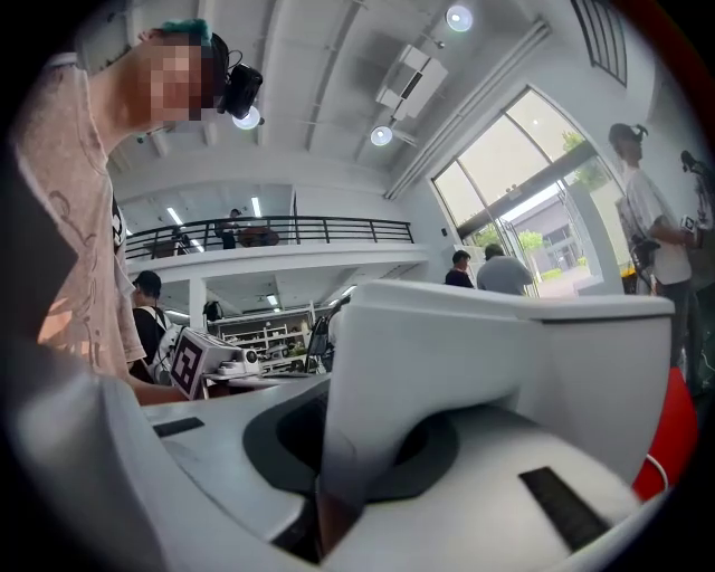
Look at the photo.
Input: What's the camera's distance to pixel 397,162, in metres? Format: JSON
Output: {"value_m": 3.883}
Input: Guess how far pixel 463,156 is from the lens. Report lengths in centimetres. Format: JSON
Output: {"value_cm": 279.6}
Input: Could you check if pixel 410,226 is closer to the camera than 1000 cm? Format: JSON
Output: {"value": true}
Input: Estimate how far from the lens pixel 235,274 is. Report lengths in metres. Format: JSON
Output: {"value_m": 2.350}
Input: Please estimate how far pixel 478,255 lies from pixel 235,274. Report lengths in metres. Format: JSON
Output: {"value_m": 3.974}
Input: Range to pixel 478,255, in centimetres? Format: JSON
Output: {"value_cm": 240.5}
